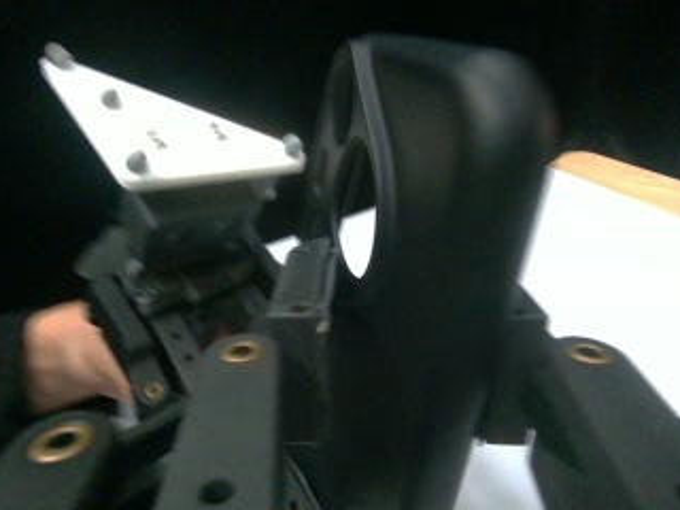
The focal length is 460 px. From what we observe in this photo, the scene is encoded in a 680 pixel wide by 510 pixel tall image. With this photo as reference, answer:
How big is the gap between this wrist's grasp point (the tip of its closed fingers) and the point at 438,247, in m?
0.038

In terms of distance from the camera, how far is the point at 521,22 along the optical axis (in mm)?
1264

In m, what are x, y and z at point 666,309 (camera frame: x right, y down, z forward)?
(0.232, 0.039, 0.326)

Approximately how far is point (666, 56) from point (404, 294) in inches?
59.36

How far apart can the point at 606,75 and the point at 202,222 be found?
148.4cm

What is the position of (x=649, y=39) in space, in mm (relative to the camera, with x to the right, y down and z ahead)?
(820, -571, 1209)

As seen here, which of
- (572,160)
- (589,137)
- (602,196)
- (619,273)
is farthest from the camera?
(589,137)

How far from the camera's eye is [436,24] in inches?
43.92

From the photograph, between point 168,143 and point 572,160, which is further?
point 572,160

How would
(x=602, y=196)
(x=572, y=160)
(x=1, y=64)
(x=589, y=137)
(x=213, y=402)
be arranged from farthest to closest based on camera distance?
(x=589, y=137) > (x=1, y=64) > (x=572, y=160) > (x=602, y=196) > (x=213, y=402)

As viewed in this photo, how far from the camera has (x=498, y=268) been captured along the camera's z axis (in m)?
0.075

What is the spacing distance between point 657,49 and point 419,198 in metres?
1.503

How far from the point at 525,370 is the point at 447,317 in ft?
0.062

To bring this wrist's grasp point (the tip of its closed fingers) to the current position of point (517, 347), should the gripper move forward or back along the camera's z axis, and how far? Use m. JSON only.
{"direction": "back", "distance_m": 0.028}

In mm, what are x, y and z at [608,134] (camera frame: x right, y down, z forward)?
(816, -364, 1388)

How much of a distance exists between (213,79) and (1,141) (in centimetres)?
36.4

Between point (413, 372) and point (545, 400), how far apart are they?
2.3 cm

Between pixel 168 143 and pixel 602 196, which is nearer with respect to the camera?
pixel 168 143

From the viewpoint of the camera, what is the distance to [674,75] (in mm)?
1217

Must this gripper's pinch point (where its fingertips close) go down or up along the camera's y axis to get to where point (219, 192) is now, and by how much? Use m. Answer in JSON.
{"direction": "up", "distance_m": 0.030}

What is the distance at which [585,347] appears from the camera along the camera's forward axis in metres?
0.079

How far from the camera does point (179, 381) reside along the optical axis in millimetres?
159

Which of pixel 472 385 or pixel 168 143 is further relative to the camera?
pixel 168 143

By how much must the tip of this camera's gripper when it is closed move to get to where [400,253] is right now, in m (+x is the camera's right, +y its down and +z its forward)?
(0.002, -0.006, -0.030)

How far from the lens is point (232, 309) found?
0.188 m

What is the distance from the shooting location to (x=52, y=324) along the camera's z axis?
0.832 feet

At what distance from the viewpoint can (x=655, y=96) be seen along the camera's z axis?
126.8cm
